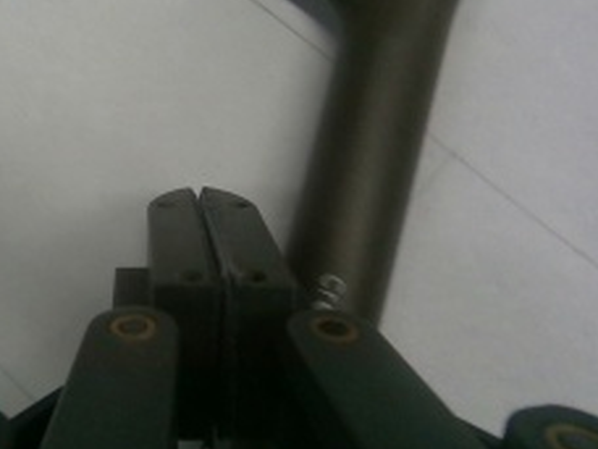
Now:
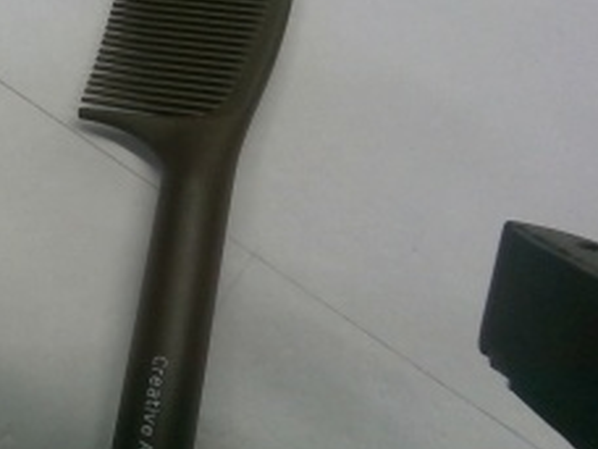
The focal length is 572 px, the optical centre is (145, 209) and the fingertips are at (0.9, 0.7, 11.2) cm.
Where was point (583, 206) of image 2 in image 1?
out of view
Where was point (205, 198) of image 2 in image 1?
[407, 63]
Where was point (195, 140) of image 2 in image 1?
out of view
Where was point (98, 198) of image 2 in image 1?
[246, 63]
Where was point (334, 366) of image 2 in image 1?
[553, 313]
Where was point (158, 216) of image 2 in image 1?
[332, 91]
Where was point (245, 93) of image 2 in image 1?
out of view
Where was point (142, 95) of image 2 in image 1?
out of view
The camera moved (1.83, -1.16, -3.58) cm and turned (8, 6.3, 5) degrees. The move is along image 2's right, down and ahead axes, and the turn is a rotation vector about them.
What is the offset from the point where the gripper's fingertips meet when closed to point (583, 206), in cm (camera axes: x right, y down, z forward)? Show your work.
In image 1: out of view, so can't triangulate
Estimated depth ≈ 15.5 cm
Right of the camera = (x − centre x) × depth ÷ focal length = (583 − 145) × 15.5 ÷ 572 = 11.9 cm
Down from the camera = (y − centre y) × depth ÷ focal length = (206 − 209) × 15.5 ÷ 572 = -0.1 cm
From the fingertips = (right, down, depth) − fingertips = (11.9, -0.1, 15.5) − (0.9, 0.7, 11.2) = (11.0, -0.8, 4.3) cm
Between the fingers? no
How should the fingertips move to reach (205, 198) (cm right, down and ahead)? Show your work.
In image 1: (407, 63)
Lens distortion: small
Corrected for the turn = (407, 63) rotated by (-8, -6.3, -5) degrees = (319, 132)
Parallax in x = 319 − 205 = 114 px
Pixels from centre = 319 − 145 = 174 px
Depth = (focal length × move right − pixels from centre × move ahead) ÷ parallax = (572 × 1.83 − 174 × (-3.58)) ÷ 114 = (1046.76 − (-622.92)) ÷ 114 = 1669.68 ÷ 114 = 14.6 cm
Right of the camera = (x − centre x) × depth ÷ focal length = (205 − 145) × 14.6 ÷ 572 = 1.5 cm
Down from the camera = (y − centre y) × depth ÷ focal length = (198 − 209) × 14.6 ÷ 572 = -0.3 cm
From the fingertips = (right, down, depth) − fingertips = (1.5, -0.3, 14.6) − (0.9, 0.7, 11.2) = (0.6, -1.0, 3.4) cm
Between the fingers? no
